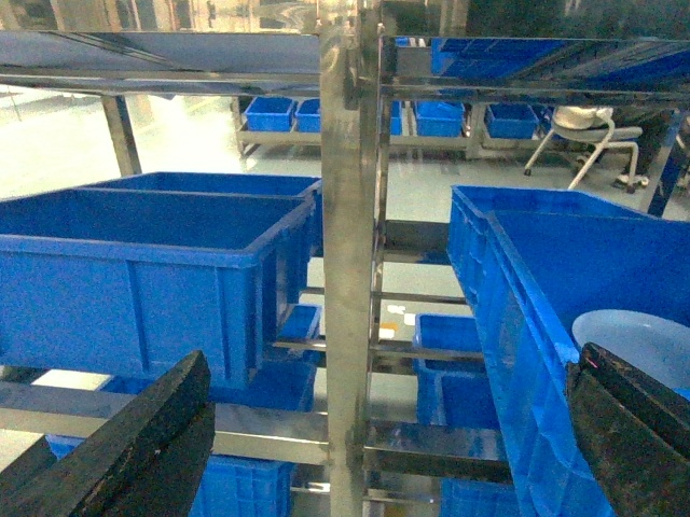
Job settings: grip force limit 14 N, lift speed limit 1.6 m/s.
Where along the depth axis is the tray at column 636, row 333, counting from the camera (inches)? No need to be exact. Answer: 25 in
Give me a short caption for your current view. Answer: Blue bins on a metal rack
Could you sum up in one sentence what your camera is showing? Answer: A metal rack holds large and small blue bins, with a round pale object inside the bin on the right and the dark gripper jaws showing at the lower edges.
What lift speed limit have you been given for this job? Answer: 1.6 m/s
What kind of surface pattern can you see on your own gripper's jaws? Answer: They have a dark, fine woven-looking texture.
